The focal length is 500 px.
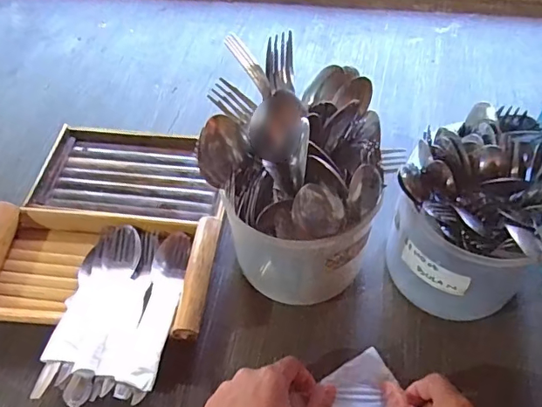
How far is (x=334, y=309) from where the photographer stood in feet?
1.650

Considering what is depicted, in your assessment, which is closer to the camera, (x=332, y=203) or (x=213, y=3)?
(x=332, y=203)

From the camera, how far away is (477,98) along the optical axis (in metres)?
0.660

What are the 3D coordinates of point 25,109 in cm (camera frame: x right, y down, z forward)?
(-32.3, -12.3, 65.9)

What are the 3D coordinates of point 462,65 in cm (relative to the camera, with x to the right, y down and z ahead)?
(26.3, -18.9, 68.9)

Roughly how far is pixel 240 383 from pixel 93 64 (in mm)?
512

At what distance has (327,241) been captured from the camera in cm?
38.9

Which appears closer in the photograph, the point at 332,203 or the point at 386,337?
the point at 332,203

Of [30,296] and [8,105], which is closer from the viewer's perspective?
[30,296]

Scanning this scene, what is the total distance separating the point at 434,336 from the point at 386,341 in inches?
1.88

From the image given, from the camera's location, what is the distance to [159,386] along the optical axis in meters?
0.459

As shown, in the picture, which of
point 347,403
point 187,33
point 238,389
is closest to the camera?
point 238,389

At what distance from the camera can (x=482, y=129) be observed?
41.5cm

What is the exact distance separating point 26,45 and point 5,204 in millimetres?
325

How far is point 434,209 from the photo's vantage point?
39.1cm

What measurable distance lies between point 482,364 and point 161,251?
33.4cm

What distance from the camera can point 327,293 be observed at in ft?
1.622

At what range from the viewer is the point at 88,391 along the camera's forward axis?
431 mm

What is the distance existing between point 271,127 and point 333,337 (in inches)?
8.53

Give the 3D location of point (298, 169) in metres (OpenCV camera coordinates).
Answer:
(0.020, -0.025, 0.365)

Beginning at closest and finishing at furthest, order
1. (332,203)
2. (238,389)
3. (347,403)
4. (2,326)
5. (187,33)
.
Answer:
(332,203) < (238,389) < (347,403) < (2,326) < (187,33)

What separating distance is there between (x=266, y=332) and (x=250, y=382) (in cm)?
9.2

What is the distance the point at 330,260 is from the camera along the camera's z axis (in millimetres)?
423
